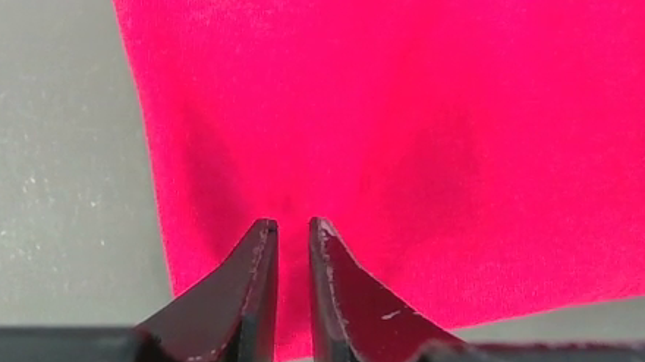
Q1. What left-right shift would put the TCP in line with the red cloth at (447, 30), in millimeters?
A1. 39 mm to the right.

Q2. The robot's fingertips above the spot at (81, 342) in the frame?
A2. Yes.

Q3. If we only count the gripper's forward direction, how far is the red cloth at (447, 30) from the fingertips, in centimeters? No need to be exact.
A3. 4 cm.

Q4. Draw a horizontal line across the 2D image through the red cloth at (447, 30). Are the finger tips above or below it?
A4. Below.

